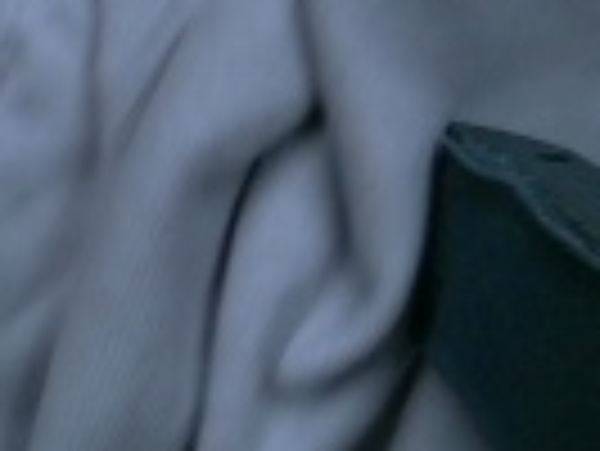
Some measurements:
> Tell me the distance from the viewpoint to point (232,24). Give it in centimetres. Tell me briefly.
11 centimeters from the camera.
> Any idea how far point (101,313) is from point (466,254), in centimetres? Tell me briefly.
My estimate is 4 centimeters.
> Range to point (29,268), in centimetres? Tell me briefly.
Point (29,268) sits about 10 centimeters away.
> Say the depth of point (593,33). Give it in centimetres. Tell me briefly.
Maybe 11 centimeters.
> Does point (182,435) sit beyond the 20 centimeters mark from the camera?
Nope.
